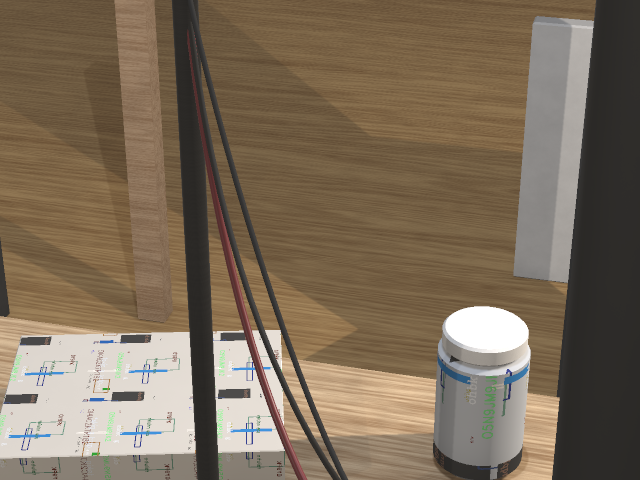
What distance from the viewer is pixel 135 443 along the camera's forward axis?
3.345 feet

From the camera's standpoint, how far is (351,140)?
12.636ft

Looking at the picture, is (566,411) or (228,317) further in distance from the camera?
(228,317)

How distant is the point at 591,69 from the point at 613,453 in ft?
0.567

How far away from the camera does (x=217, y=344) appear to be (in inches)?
44.76

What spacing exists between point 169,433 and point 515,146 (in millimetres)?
2889

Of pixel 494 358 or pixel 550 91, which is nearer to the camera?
pixel 494 358

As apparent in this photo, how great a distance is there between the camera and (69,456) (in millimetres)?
1007

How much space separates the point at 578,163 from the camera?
3015mm

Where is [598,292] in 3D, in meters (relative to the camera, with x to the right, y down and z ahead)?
(0.118, 0.022, 0.588)

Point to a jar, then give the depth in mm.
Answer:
[481, 393], 1022 mm

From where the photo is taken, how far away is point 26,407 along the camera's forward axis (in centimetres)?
105.9

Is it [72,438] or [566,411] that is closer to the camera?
[566,411]

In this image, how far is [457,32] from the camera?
4609 mm

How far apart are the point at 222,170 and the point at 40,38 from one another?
119.7cm

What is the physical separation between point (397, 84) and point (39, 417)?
3251 millimetres

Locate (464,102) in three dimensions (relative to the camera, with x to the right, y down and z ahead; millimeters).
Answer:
(426, -406, 4088)

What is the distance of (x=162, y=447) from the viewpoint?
1015 millimetres
